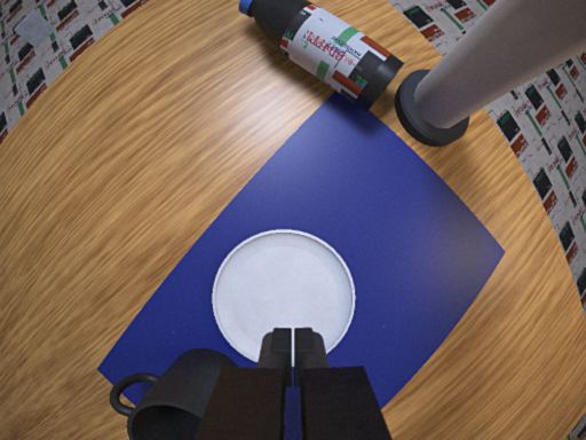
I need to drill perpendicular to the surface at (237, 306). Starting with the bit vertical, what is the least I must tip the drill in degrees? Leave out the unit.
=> 0
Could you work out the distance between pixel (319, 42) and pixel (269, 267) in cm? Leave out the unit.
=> 21.7
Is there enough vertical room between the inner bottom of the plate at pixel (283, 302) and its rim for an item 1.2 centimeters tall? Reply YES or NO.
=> NO
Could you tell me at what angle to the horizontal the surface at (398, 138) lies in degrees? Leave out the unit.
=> 4
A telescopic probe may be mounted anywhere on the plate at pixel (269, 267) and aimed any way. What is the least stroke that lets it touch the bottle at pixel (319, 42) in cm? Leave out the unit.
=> 13.1
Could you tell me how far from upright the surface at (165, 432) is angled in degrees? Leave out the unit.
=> 0
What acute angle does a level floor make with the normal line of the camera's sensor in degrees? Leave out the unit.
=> 87
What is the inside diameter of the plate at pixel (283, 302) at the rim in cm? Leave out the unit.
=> 13.3
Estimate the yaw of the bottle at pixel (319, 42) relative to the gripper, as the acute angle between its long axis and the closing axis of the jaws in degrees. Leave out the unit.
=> 38
